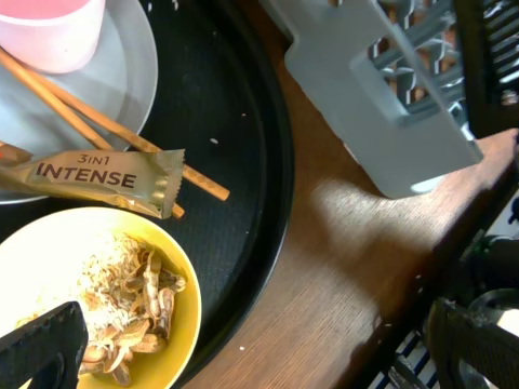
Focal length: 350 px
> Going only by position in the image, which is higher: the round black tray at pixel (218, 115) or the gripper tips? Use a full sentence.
In the image, the round black tray at pixel (218, 115) appears higher than the gripper tips.
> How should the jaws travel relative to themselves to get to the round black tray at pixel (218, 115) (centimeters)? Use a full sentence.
In the tool frame, the round black tray is offset from the fingertips by 3.1 cm left, 0.7 cm up and 20.5 cm forward.
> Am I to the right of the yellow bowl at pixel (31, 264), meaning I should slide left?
yes
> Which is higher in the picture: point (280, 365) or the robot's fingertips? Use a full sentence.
In the picture, the robot's fingertips appear higher than point (280, 365).
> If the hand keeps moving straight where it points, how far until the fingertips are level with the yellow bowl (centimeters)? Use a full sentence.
The axial distance from the jaws to the yellow bowl is 9.3 cm.
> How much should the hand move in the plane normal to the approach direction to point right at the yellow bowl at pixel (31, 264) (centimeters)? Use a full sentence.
To line the gripper up with the yellow bowl at pixel (31, 264) in its own frame, it should move 13.2 cm left and 5.3 cm down.
